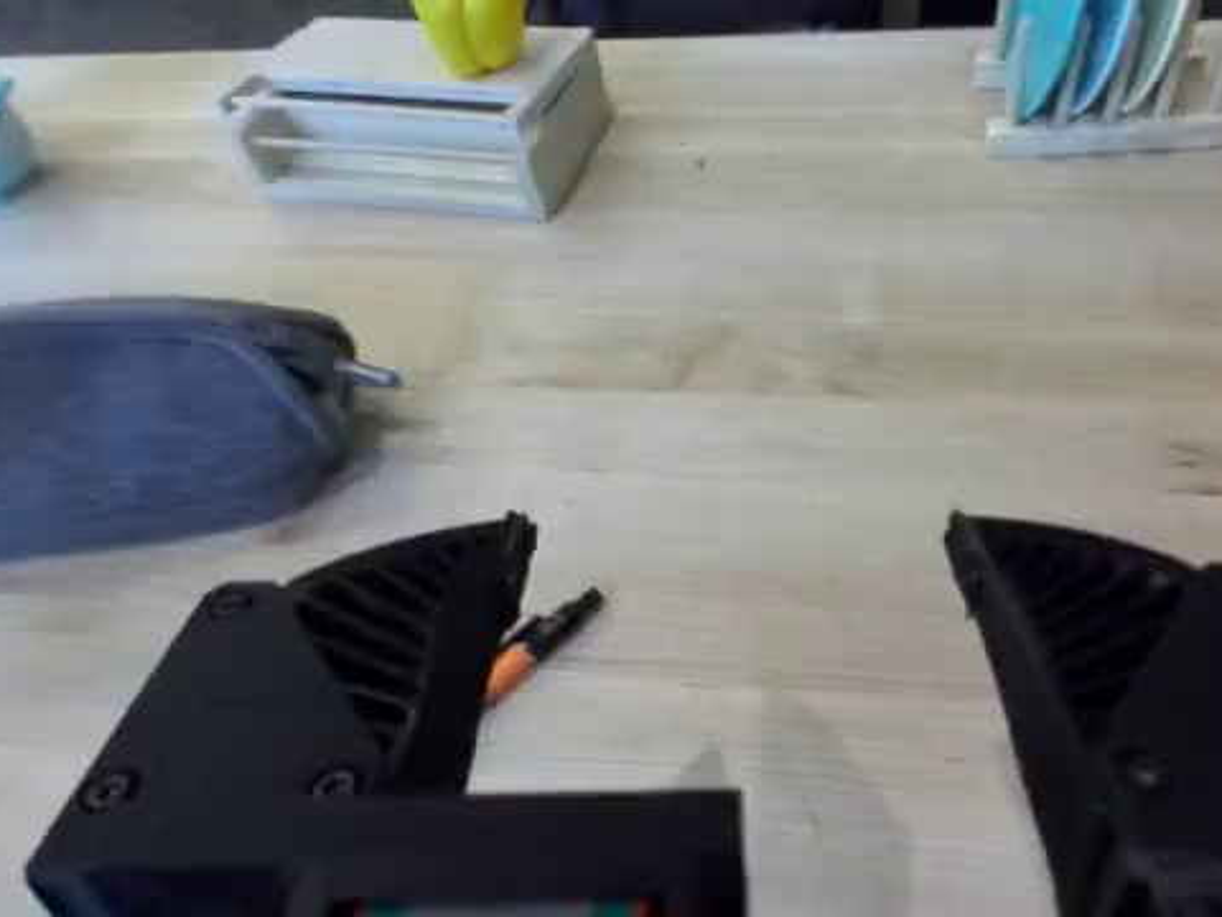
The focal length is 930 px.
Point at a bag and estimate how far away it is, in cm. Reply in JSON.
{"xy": [113, 419], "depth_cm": 36.9}
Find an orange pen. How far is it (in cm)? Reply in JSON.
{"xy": [538, 635], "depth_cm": 34.8}
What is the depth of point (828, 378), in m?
0.42
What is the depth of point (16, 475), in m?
0.37
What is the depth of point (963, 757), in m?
0.32
